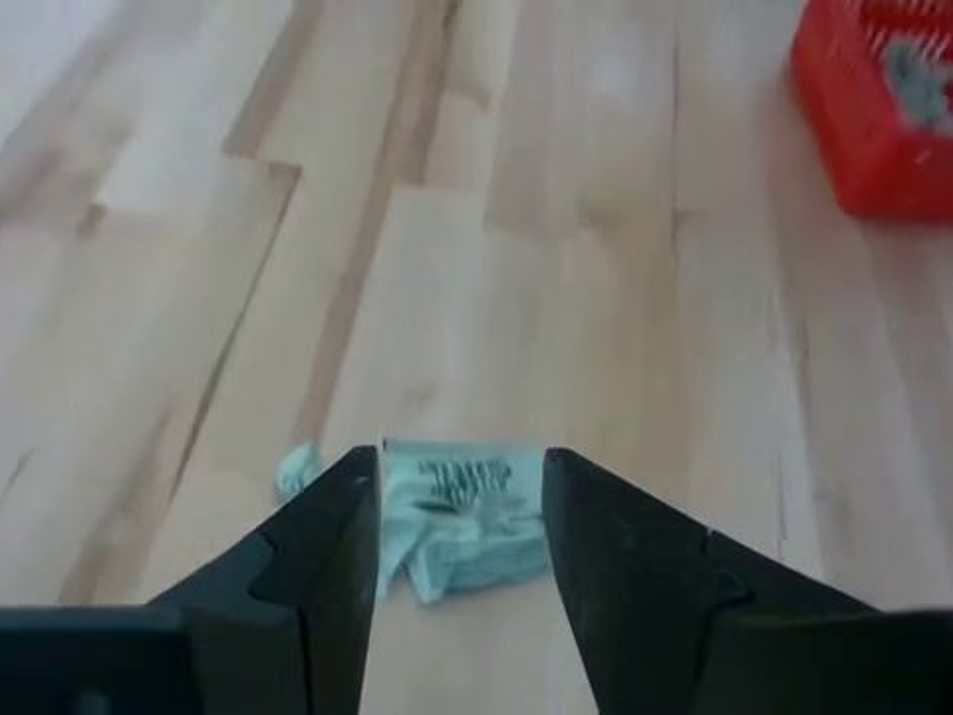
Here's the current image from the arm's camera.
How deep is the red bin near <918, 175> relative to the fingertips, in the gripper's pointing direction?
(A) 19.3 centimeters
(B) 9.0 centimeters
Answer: A
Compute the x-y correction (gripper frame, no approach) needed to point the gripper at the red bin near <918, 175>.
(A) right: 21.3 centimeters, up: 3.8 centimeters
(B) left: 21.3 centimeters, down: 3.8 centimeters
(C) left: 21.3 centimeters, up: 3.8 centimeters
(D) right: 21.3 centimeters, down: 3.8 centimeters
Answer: A
